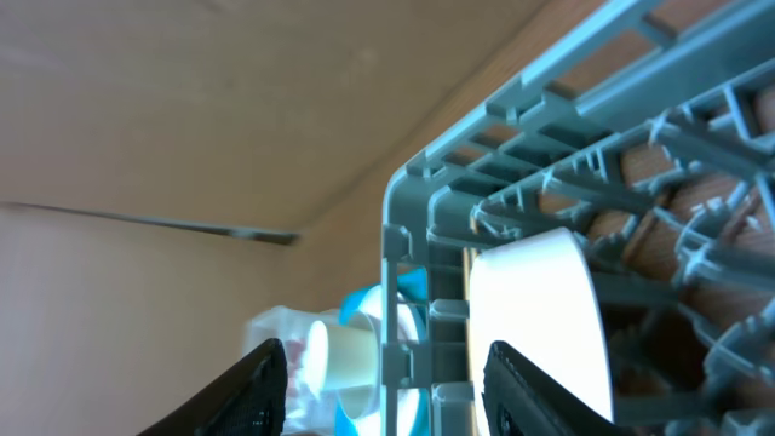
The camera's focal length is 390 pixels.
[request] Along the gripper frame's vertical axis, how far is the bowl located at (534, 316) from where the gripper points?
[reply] 1.9 in down
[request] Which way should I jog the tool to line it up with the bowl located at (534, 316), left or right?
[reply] right
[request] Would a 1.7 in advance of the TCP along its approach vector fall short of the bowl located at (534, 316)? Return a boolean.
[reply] True
